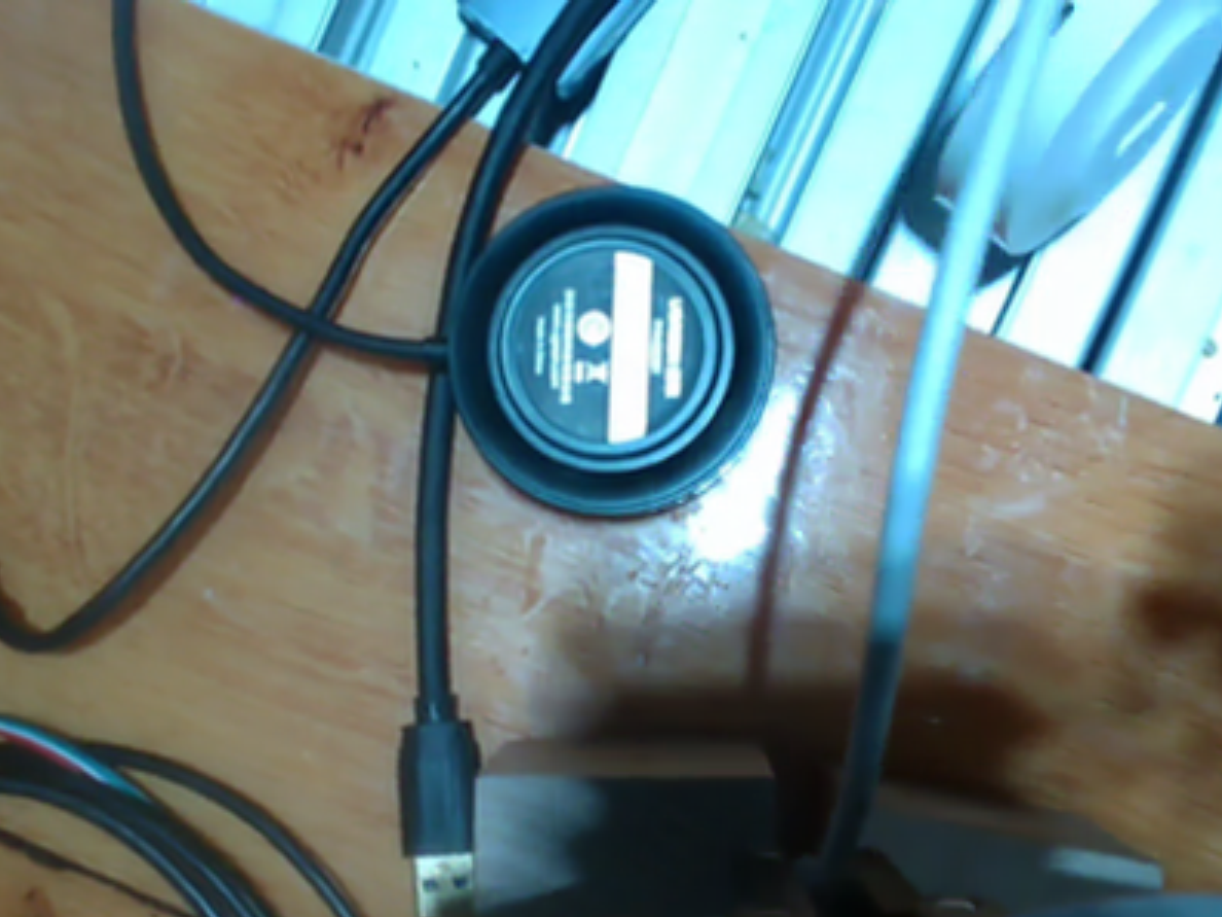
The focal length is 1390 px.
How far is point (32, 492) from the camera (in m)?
0.28
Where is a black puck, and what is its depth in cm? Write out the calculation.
Position in the image: (612, 325)
Endpoints: (611, 189), (611, 514)
Apparent size = 514 - 189 = 325 px
Physical size ≈ 5.8 cm
Depth = focal length * physical size / apparent size = 1390 * 5.8 / 325 = 24.8 cm
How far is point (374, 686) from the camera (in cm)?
27.6
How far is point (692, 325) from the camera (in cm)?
25.0
